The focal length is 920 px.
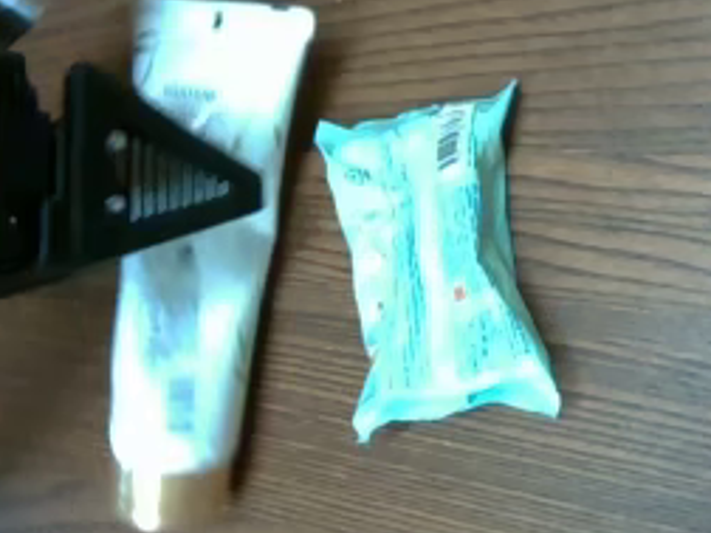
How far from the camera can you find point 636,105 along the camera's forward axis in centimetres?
33.1

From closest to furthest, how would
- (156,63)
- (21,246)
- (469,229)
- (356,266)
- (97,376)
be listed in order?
(21,246)
(469,229)
(356,266)
(156,63)
(97,376)

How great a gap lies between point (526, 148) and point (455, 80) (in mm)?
43

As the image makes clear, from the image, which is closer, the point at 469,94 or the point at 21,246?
the point at 21,246

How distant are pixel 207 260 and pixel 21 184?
101 millimetres

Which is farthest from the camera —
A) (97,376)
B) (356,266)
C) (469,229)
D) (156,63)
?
(97,376)

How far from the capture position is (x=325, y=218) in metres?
0.40

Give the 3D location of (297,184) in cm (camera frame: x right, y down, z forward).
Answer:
(-2.3, -3.6, 40.7)

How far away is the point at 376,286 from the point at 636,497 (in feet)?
0.41

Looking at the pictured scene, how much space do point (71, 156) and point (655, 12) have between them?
0.688ft

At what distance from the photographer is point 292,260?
406 mm

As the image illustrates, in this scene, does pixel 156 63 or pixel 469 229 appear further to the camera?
pixel 156 63

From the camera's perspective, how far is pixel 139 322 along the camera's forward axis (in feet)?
1.29

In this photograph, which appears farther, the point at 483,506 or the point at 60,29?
the point at 60,29

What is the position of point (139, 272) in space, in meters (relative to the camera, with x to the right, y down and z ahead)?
(-0.085, 0.002, 0.393)

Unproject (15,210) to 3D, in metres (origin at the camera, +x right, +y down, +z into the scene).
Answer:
(-0.103, -0.018, 0.304)

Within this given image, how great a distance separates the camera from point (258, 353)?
0.41m

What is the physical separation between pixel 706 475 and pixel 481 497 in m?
0.09

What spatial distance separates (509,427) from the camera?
34.9 centimetres

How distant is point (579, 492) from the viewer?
1.093 ft

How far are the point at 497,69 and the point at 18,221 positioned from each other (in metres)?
0.18

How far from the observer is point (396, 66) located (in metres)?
0.39

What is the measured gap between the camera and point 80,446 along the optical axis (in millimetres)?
461
